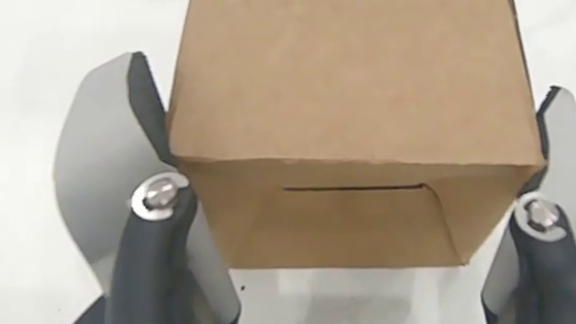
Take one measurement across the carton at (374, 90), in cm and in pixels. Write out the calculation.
Real size: about 7.5 cm
Opposite edges: (172, 90), (531, 90)
Size in the image = 531 - 172 = 359 px
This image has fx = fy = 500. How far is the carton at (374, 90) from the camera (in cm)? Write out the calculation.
Depth = focal length * real size / size in the image = 500 * 7.5 / 359 = 10.4 cm
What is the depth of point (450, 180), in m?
0.103
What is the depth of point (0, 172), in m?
0.172
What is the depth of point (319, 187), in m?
0.105
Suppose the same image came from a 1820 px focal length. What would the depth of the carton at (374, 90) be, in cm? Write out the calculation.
Depth = focal length * real size / size in the image = 1820 * 7.5 / 359 = 38.0 cm
